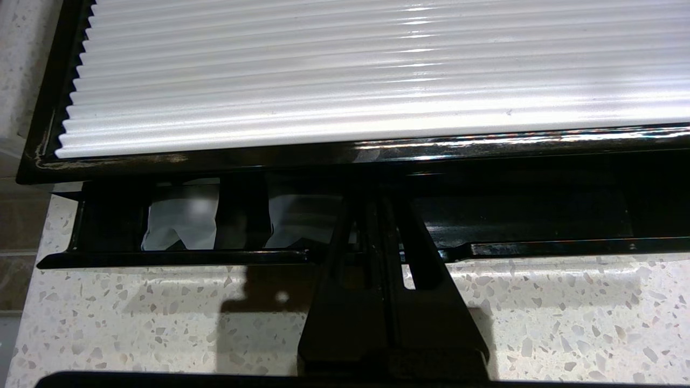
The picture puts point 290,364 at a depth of 0.144 metres.
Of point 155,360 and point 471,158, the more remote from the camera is point 155,360.
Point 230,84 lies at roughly 0.107 metres from the camera.
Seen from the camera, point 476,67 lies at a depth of 0.103 metres.
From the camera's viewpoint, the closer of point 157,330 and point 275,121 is point 275,121.
